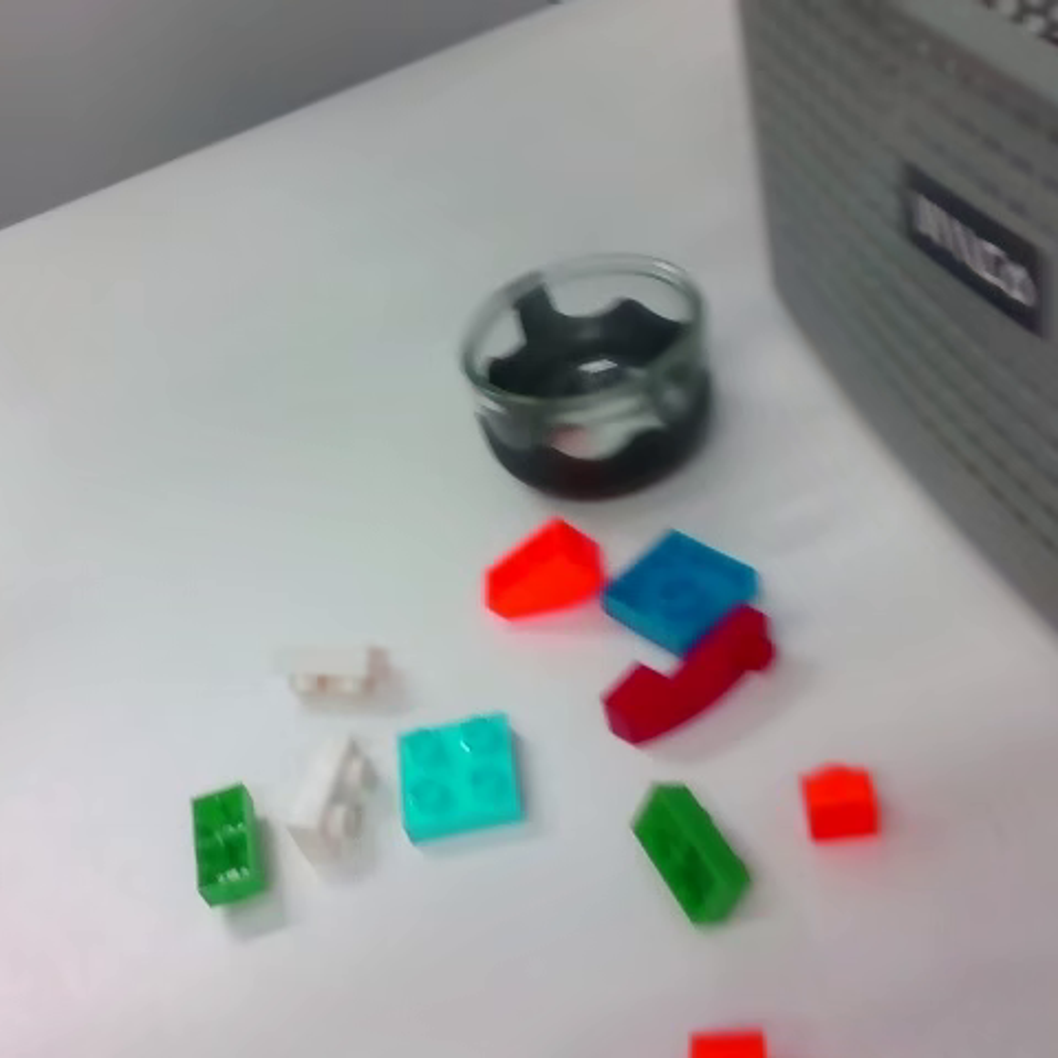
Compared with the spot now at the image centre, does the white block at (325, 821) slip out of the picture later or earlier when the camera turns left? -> Later
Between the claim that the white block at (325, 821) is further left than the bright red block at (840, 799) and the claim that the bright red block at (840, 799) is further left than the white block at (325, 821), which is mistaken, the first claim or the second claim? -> The second claim
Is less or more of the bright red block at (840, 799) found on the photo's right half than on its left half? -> More
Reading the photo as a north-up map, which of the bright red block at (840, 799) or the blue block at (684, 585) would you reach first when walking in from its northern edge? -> The blue block
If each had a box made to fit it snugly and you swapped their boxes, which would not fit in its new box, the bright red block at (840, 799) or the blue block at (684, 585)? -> The blue block
